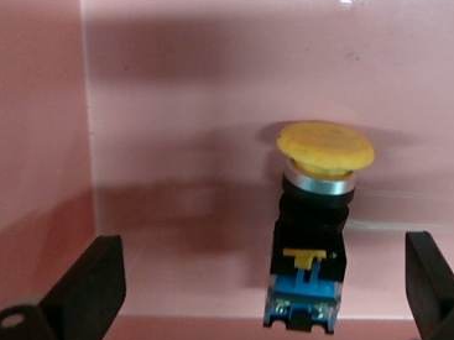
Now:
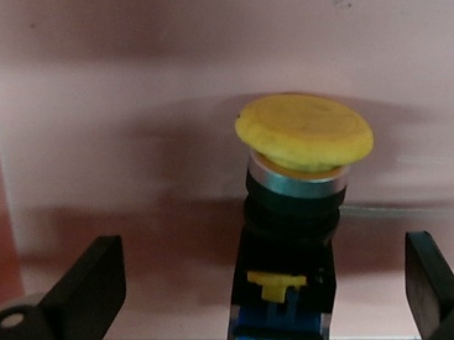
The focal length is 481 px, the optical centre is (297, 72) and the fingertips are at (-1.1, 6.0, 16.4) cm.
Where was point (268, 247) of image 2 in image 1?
[297, 232]
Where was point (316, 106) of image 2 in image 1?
[333, 131]
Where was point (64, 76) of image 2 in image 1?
[146, 100]
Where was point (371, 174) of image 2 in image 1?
[372, 182]
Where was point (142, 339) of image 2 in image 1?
[186, 314]
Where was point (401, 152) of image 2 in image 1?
[395, 166]
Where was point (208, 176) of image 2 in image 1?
[251, 182]
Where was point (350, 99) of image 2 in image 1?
[357, 126]
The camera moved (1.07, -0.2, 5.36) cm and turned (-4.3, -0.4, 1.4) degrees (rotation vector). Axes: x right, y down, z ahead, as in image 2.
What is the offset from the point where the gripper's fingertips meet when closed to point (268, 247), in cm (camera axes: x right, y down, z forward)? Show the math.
Same point in image 1: (297, 232)
Lens distortion: small
Corrected for the turn = (297, 232) rotated by (4.3, 0.4, -1.4) degrees = (304, 193)
Shift in y = 193 - 247 = -54 px
Pixels from centre = 193 - 72 = 121 px
Depth = (focal length × move down - pixels from centre × move ahead) / shift = (481 × (-0.2) - 121 × 5.36) / (-54) = (-96.2 - 648.56) / (-54) = -744.76 / (-54) = 13.8 cm
Right of the camera = (x - centre x) × depth / focal length = (268 - 297) × 13.8 / 481 = -0.8 cm
Down from the camera = (y - centre y) × depth / focal length = (247 - 72) × 13.8 / 481 = 5.0 cm
Offset = (right, down, depth) - fingertips = (-0.8, 5.0, 13.8) - (-1.1, 6.0, 16.4) = (0.3, -1.0, -2.6) cm
Between the fingers? maybe
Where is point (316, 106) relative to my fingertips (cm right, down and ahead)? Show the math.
Same point in image 1: (333, 131)
Lens distortion: small
Corrected for the turn = (333, 131) rotated by (4.3, 0.4, -1.4) degrees = (337, 94)
Shift in x = 337 - 316 = 21 px
Pixels from centre = 337 - 297 = 40 px
Depth = (focal length × move right - pixels from centre × move ahead) / shift = (481 × 1.07 - 40 × 5.36) / 21 = (514.67 - 214.4) / 21 = 300.27 / 21 = 14.3 cm
Right of the camera = (x - centre x) × depth / focal length = (316 - 297) × 14.3 / 481 = 0.6 cm
Down from the camera = (y - centre y) × depth / focal length = (106 - 72) × 14.3 / 481 = 1.0 cm
Offset = (right, down, depth) - fingertips = (0.6, 1.0, 14.3) - (-1.1, 6.0, 16.4) = (1.7, -5.0, -2.1) cm
Between the fingers? no
